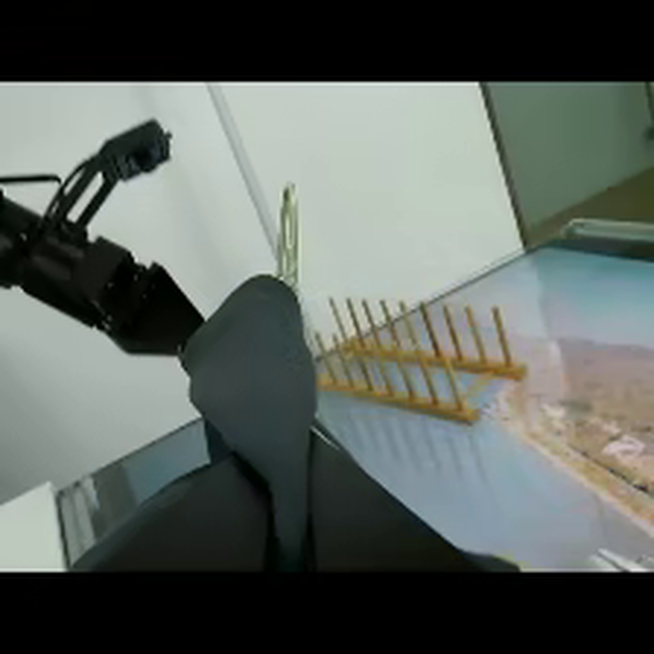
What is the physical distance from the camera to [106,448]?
1.09 metres
